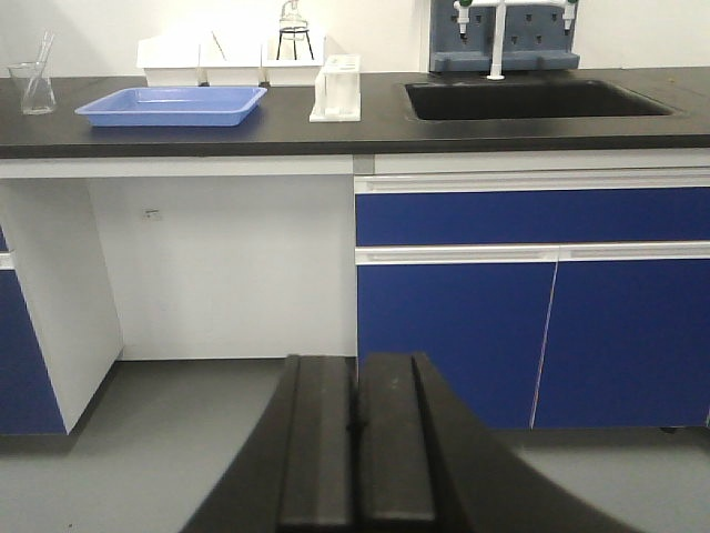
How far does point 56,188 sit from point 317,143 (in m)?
0.663

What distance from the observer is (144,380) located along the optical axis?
1.561 meters

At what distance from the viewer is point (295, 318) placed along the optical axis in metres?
1.550

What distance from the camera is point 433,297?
1.102 metres

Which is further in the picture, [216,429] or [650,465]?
[216,429]

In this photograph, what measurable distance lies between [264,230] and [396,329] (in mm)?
488

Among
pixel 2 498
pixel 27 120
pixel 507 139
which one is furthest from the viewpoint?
pixel 2 498

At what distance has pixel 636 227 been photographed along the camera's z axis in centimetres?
103.7

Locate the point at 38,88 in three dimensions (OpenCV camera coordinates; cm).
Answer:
(-65.3, -33.2, 114.1)

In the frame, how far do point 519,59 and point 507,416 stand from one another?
936 mm

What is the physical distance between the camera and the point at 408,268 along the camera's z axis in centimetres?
107.6

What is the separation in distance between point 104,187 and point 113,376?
21.96 inches

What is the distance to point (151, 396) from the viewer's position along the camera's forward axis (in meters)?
1.497

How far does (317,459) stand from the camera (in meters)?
0.083

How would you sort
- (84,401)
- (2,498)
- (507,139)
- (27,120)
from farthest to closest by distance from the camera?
(84,401), (2,498), (27,120), (507,139)

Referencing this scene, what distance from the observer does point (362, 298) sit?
43.45 inches

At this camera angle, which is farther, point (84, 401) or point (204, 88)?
point (84, 401)

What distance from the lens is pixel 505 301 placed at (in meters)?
1.106

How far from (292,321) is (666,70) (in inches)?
49.93

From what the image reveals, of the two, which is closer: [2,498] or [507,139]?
[507,139]

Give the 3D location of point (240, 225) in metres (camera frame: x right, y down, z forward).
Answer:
(-0.299, -0.061, 1.428)

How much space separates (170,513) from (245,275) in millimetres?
592

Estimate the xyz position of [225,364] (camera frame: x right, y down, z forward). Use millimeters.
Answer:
(-378, 338, 1610)
